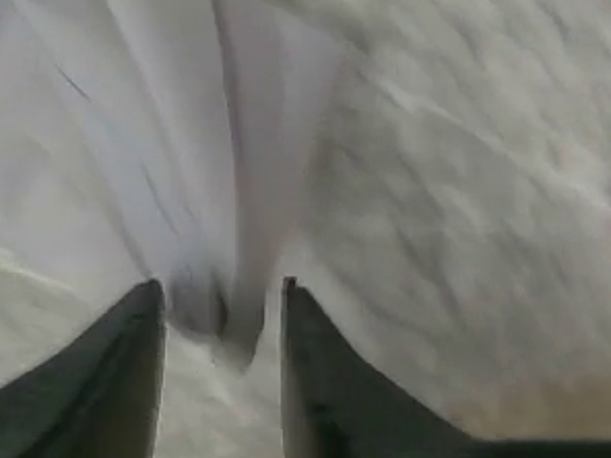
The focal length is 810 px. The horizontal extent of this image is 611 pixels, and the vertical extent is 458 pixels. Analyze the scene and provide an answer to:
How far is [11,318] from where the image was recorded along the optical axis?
0.775 feet

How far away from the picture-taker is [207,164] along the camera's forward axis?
188 millimetres

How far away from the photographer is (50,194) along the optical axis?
0.211 m

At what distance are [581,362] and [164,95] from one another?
13.6 centimetres

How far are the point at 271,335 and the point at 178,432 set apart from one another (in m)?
0.047

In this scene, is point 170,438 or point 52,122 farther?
point 170,438

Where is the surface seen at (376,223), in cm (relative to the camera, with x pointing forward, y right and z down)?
(21.6, 1.8, -0.1)

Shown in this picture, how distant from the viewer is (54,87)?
0.194 meters

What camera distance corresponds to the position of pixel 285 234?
0.719 feet

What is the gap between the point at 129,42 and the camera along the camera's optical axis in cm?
18.2

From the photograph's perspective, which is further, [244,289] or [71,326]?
[71,326]

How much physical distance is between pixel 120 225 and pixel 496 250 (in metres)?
0.098

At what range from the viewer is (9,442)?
7.7 centimetres

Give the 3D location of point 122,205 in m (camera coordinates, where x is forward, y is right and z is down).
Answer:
(0.202, -0.046, -0.006)

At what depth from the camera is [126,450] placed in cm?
10.9

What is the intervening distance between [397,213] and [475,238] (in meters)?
0.022

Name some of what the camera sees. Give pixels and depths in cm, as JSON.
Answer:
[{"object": "table", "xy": [603, 21], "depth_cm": 19.1}, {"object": "grey underwear", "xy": [129, 21], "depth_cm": 18.0}]

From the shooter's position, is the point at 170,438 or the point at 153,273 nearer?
the point at 153,273
